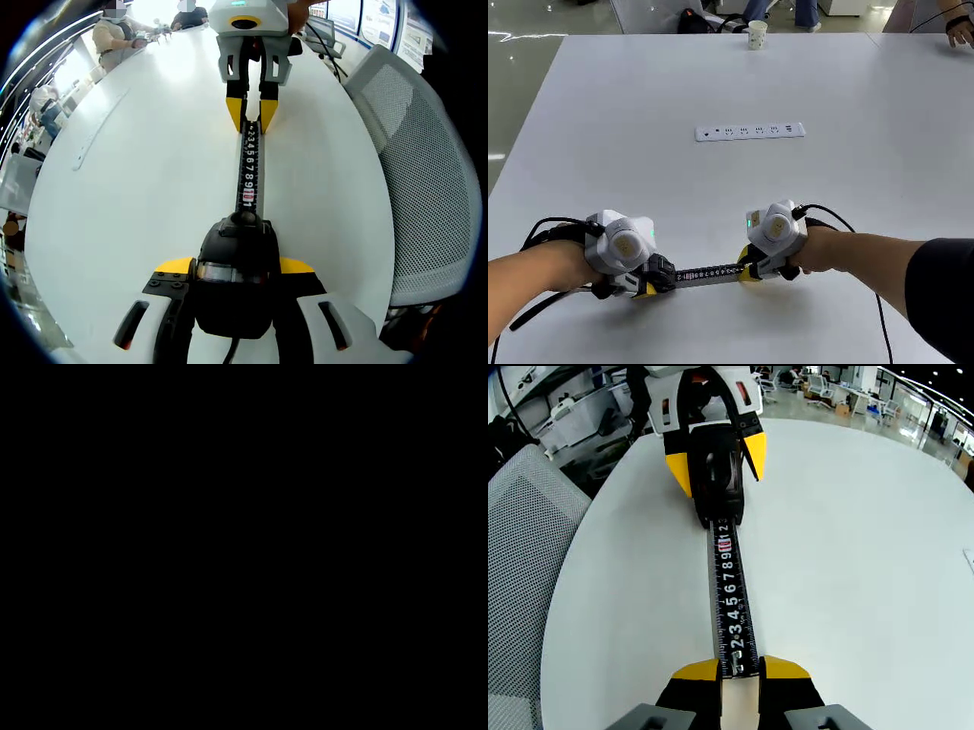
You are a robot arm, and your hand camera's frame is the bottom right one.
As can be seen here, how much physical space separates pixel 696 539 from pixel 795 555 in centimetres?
9.2

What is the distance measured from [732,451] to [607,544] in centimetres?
16.4

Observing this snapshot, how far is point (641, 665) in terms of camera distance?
0.121 meters

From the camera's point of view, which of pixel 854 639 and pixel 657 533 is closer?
pixel 854 639

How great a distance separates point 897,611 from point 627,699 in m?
0.231

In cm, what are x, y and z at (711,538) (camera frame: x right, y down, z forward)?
(-1.7, -0.8, 17.6)

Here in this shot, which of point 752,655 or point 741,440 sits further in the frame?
point 741,440

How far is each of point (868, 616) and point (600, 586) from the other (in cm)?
24.1

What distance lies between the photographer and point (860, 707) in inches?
3.41

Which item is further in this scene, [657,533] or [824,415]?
[824,415]

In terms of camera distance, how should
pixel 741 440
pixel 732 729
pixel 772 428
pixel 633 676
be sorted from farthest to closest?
pixel 772 428, pixel 741 440, pixel 633 676, pixel 732 729

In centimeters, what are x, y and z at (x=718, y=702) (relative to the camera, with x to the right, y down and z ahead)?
(-0.6, 6.3, 6.5)

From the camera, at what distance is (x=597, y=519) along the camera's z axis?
22.8cm

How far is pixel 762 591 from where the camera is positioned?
0.500 feet

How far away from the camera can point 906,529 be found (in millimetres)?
180

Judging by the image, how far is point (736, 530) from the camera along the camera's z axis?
0.179m

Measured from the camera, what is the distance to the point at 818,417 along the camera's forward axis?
272.6cm

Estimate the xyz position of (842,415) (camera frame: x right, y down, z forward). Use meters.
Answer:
(2.146, -2.690, 2.930)

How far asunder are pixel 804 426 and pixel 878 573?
1.308 feet

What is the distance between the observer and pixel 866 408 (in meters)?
2.832

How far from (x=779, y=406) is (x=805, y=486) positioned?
12.487ft

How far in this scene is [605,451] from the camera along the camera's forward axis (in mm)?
1071

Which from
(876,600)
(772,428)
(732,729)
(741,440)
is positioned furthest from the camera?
(772,428)
